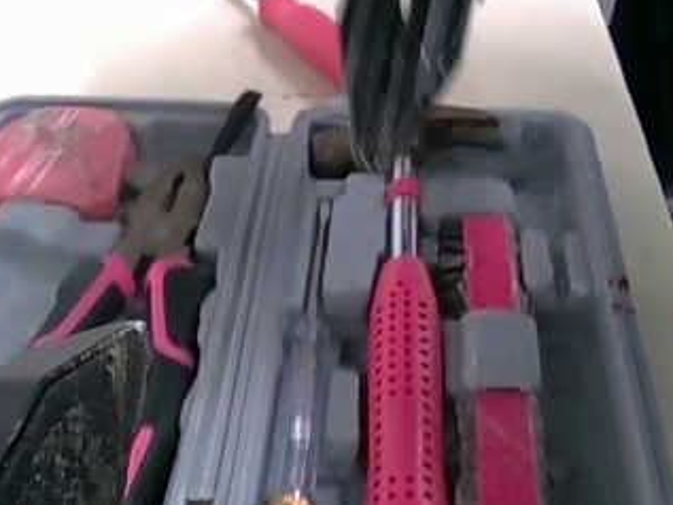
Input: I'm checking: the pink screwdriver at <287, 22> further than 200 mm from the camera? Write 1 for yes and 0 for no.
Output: 1
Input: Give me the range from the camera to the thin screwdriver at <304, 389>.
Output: 244 mm
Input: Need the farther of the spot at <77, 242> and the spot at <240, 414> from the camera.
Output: the spot at <77, 242>
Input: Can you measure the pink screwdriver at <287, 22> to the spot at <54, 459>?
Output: 349 mm
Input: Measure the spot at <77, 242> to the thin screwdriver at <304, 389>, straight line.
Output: 107 mm
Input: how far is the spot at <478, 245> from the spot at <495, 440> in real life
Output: 76 mm
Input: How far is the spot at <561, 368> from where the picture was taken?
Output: 253 mm
